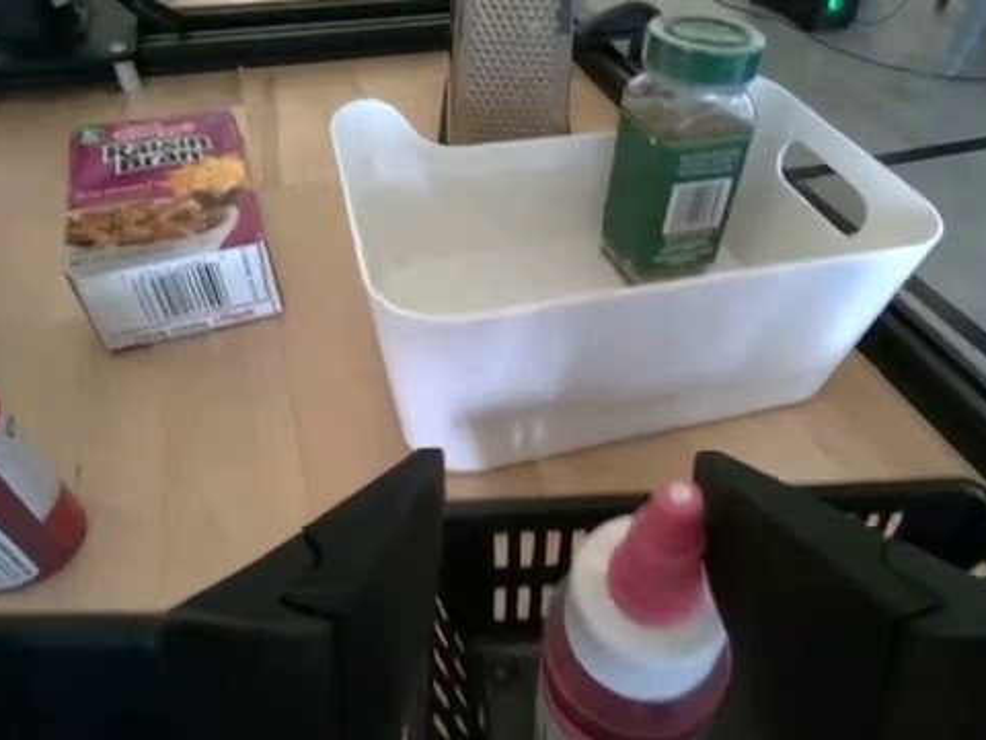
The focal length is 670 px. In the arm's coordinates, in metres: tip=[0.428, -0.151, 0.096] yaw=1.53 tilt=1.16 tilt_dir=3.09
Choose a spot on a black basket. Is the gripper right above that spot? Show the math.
Black basket: at (473, 566)
Where the gripper would land: (539, 710)
Offset right in the picture ≈ -0.019 m
Offset up in the picture ≈ 0.025 m
Picture right, in the arm's axes = (cos(yaw), sin(yaw)) = (cos(1.53), sin(1.53)) = (0.041, 0.999)
Picture up, in the arm's axes = (-sin(yaw), cos(yaw)) = (-0.999, 0.041)
Move = offset right × picture right + offset up × picture up = -0.019 × (0.041, 0.999) + 0.025 × (-0.999, 0.041) = (-0.026, -0.018) m
Target = tip + move = (0.428, -0.151) + (-0.026, -0.018) = (0.402, -0.169) m
Length of the move = √((-0.026)² + (-0.018)²) = 0.032 m
Lined up (within 0.02 m)? 0.032 ≥ 0.02, so no
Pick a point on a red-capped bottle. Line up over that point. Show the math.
Red-capped bottle: at (635, 630)
Where the gripper would land: (539, 710)
Offset right in the picture ≈ 0.009 m
Offset up in the picture ≈ -0.018 m, after correcting for the viewing angle (in raw pixels, the point is above the landing spot)
Picture right, in the arm's axes = (cos(yaw), sin(yaw)) = (cos(1.53), sin(1.53)) = (0.041, 0.999)
Picture up, in the arm's axes = (-sin(yaw), cos(yaw)) = (-0.999, 0.041)
Move = offset right × picture right + offset up × picture up = 0.009 × (0.041, 0.999) + (-0.018) × (-0.999, 0.041) = (0.018, 0.008) m
Target = tip + move = (0.428, -0.151) + (0.018, 0.008) = (0.446, -0.143) m
Length of the move = √(0.018² + 0.008²) = 0.01970 m
Lined up to begin with (within 0.02 m)? 0.01970 < 0.02, so yes
